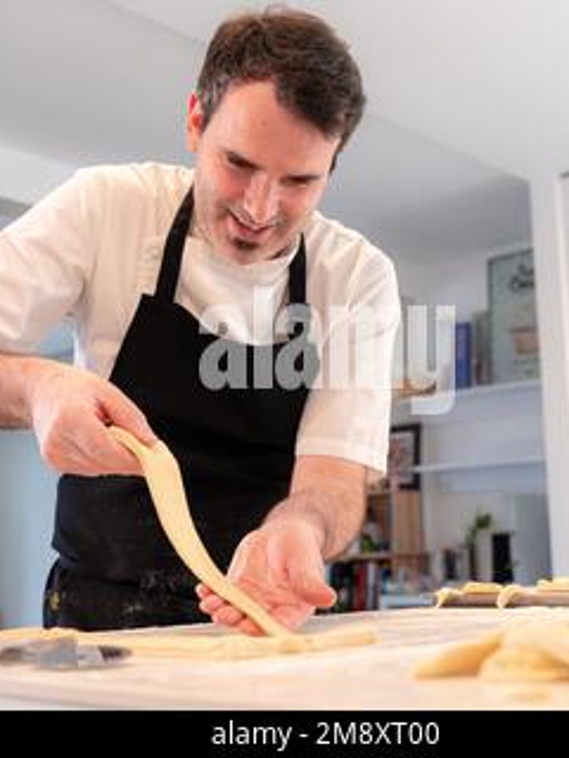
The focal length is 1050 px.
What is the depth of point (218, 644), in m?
0.810
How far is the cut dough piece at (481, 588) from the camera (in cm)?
138.3
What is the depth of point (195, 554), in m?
0.973
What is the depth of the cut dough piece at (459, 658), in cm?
61.7
